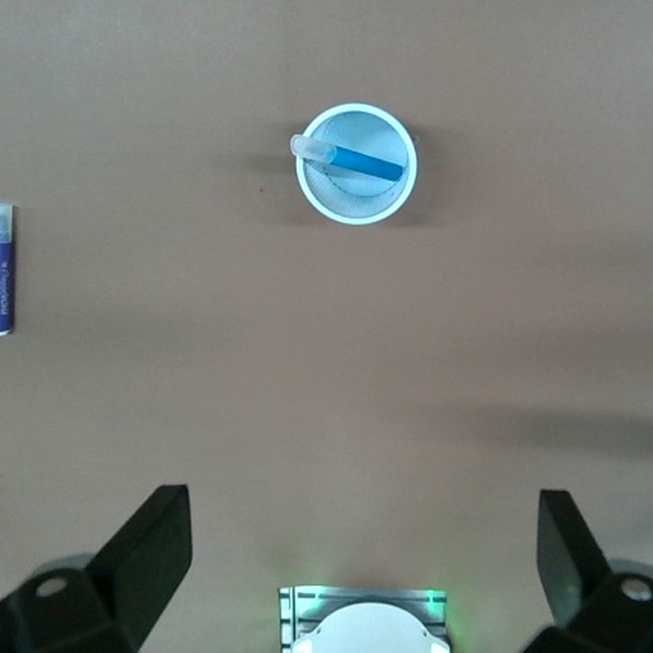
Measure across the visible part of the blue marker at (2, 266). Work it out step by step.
Actual size ≈ 13.1 cm
Edges: (1, 335), (4, 204)
Size in pixels = √((4 − 1)² + (335 − 204)²) = 131 px
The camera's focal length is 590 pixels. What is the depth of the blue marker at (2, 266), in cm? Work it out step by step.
Distance = focal length × actual size / size in pixels = 590 × 13.1 / 131 = 59.0 cm
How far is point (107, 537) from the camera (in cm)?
66.4
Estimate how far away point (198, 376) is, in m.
0.603
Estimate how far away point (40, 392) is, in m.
0.608
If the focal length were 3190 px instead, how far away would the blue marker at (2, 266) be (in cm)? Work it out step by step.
Distance = focal length × actual size / size in pixels = 3190 × 13.1 / 131 = 319.0 cm
